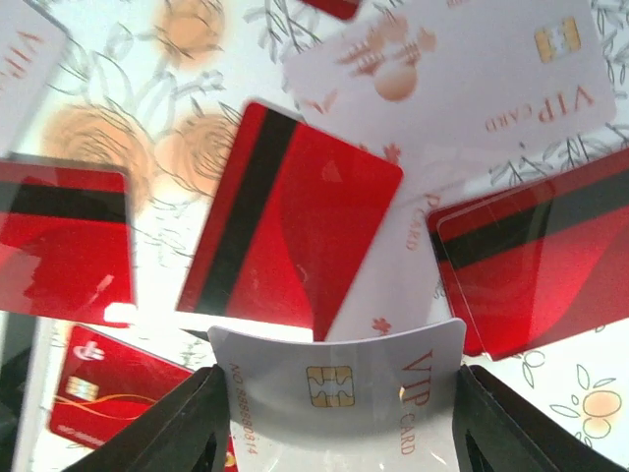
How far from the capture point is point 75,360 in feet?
0.547

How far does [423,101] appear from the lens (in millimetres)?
125

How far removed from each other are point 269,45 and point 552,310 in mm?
124

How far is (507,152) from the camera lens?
125 millimetres

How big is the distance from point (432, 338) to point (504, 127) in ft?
0.245

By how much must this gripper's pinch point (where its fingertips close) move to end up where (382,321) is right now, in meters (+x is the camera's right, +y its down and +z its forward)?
(0.017, -0.005, 0.050)

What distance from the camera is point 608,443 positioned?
145 mm

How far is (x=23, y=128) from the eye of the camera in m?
0.145

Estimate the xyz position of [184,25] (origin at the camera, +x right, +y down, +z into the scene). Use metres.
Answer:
(-0.039, -0.064, 0.129)

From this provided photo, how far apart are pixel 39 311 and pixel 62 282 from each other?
0.017 meters

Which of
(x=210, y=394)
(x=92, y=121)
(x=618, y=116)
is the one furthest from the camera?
(x=92, y=121)

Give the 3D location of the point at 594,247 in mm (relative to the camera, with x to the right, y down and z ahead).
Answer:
(89, 4, 128)

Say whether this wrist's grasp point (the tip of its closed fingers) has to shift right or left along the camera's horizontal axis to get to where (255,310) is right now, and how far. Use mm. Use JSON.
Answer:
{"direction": "left", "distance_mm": 28}

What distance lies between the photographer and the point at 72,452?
17.9 centimetres

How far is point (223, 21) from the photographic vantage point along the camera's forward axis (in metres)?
0.128

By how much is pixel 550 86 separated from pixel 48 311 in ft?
0.615

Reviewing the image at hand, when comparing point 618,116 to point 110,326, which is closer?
point 618,116

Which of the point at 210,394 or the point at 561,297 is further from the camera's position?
the point at 561,297

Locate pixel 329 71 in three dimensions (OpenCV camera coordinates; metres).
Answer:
(0.005, -0.049, 0.127)

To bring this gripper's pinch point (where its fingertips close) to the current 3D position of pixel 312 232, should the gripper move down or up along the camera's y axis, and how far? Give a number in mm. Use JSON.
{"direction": "up", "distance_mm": 36}

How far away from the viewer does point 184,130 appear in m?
0.138

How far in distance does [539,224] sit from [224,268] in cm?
10.5

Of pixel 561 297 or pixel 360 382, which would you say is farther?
pixel 561 297

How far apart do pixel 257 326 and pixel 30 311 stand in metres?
0.087

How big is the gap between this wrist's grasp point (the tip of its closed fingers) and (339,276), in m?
0.052

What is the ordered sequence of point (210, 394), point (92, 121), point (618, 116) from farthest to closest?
point (92, 121) > point (618, 116) > point (210, 394)

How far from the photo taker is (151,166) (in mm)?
143
